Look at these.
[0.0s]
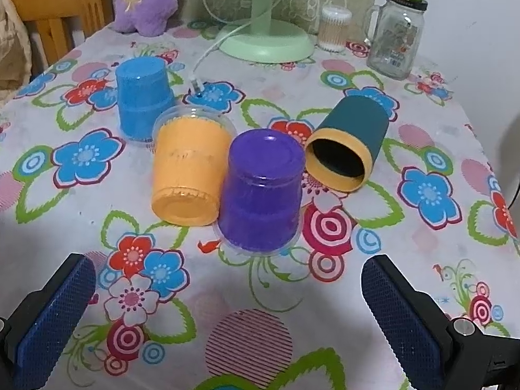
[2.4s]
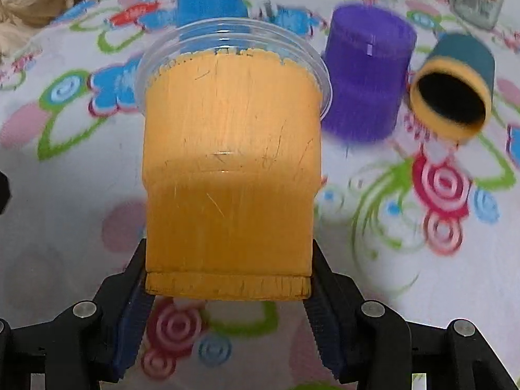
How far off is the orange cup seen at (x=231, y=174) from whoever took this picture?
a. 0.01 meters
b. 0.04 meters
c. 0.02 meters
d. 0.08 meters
d.
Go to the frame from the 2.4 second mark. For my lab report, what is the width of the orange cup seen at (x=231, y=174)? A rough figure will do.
0.05 meters
